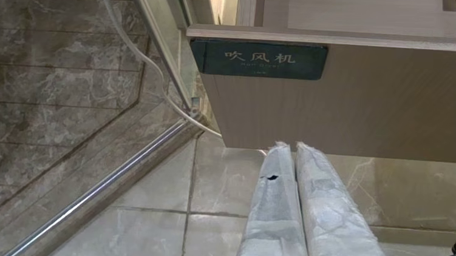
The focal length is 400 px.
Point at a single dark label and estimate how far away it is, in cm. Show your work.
Position in the image: (260, 60)
Opposite edges: (193, 55), (326, 63)
Size in the image = √((326 - 193)² + (63 - 55)²) = 133 px
Physical size ≈ 9.6 cm
Depth = focal length · physical size / size in the image = 400 · 9.6 / 133 = 28.9 cm
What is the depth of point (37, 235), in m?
0.652
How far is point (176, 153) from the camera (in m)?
0.723
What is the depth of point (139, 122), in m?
0.714
